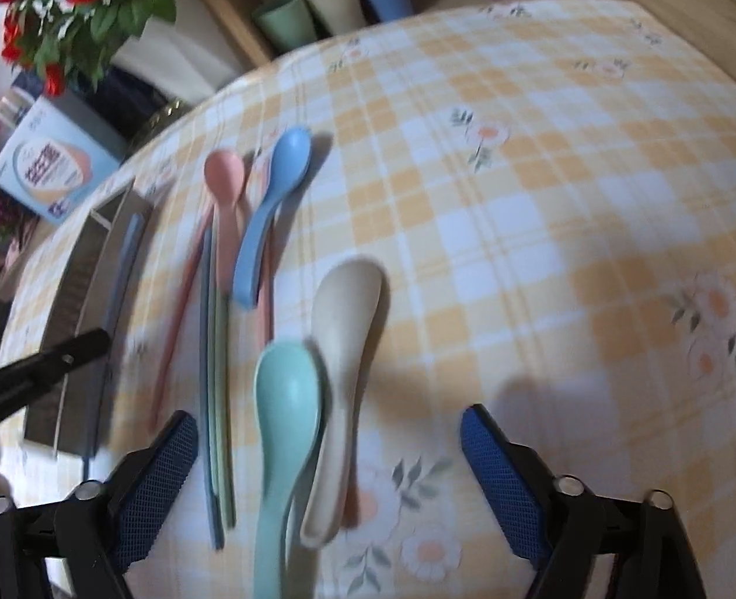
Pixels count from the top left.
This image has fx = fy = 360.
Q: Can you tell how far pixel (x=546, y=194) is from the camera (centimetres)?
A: 18.2
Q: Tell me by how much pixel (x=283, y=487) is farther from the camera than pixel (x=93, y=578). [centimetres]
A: 10.8
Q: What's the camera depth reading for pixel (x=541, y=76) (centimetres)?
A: 23.5
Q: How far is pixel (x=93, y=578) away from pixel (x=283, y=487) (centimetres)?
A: 11.4
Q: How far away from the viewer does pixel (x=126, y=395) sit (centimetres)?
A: 22.2
